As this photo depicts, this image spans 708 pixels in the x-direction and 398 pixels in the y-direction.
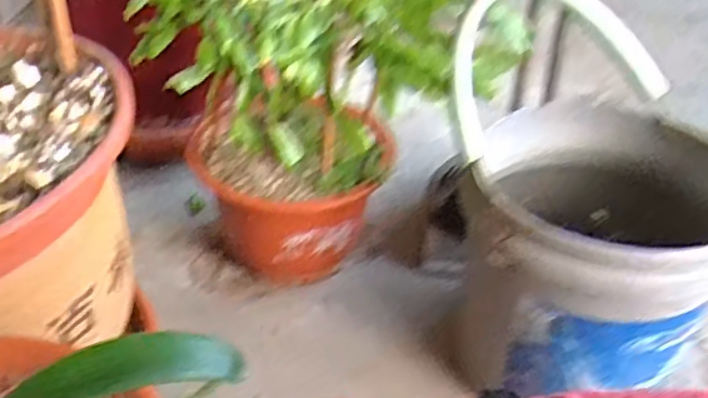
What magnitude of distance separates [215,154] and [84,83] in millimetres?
293

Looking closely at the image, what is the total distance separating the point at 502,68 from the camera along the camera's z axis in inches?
32.04

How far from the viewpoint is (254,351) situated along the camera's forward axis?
88.0 cm

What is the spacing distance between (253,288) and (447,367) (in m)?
0.286

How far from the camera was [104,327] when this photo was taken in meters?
0.622

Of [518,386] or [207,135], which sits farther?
[207,135]

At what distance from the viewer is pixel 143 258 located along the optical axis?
3.195 ft

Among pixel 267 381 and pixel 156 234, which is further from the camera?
pixel 156 234

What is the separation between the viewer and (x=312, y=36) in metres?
0.736

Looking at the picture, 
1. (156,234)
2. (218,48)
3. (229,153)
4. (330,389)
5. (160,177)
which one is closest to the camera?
(218,48)

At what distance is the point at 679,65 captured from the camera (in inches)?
65.04

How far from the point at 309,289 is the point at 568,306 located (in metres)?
0.402

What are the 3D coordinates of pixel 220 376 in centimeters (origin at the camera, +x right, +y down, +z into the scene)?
(-6.5, 8.6, 34.7)

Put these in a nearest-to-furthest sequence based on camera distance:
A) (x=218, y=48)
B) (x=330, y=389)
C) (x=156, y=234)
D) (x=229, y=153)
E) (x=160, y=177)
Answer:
(x=218, y=48) → (x=330, y=389) → (x=229, y=153) → (x=156, y=234) → (x=160, y=177)

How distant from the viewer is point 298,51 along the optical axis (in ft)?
2.344

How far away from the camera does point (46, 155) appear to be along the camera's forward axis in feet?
1.738

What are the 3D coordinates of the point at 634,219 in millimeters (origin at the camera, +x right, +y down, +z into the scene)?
(310, 24, 841)

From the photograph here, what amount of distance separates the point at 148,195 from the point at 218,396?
1.416 feet

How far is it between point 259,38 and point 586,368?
449mm

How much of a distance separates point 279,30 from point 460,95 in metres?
0.197

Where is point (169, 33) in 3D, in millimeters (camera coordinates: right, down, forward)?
(-195, -174, 762)

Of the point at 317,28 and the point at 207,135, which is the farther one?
the point at 207,135

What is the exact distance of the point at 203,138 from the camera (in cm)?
91.5
